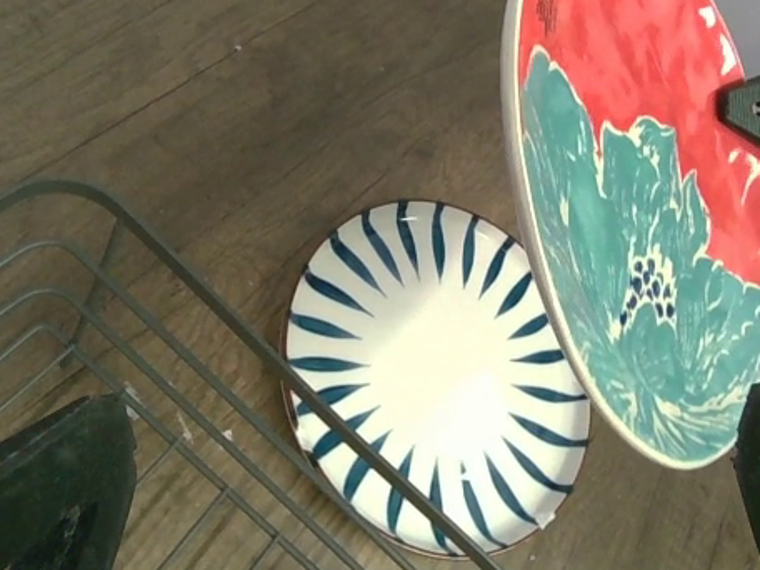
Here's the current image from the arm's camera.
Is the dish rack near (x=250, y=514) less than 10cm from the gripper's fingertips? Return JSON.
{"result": false}
